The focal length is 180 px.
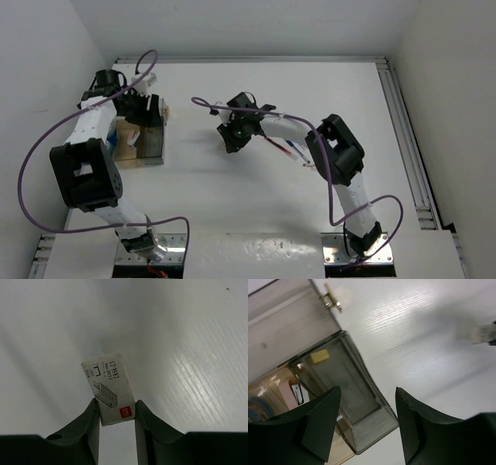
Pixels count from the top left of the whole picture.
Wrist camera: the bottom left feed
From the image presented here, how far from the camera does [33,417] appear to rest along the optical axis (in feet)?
0.64

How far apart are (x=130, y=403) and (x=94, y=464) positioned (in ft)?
0.16

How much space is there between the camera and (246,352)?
5.62 inches

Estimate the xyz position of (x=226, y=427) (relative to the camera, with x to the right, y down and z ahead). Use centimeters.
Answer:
(9.2, 5.0, 15.9)

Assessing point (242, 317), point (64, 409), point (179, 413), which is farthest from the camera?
point (64, 409)

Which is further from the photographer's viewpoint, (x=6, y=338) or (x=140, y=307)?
(x=6, y=338)

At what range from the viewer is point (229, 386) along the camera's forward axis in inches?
5.94

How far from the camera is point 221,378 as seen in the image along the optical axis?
0.494 ft

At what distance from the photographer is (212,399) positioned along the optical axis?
0.512 ft

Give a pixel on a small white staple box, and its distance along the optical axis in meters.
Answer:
(108, 387), 0.133 meters

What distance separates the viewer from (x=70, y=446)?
0.178ft

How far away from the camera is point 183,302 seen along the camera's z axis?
0.14 metres

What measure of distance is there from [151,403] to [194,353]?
0.06 meters

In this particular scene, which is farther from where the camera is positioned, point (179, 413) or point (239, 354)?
point (179, 413)

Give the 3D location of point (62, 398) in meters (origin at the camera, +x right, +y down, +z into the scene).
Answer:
(-0.064, 0.028, 0.183)

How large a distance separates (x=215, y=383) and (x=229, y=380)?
12 mm

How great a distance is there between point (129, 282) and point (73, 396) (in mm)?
117

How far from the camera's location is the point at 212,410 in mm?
158
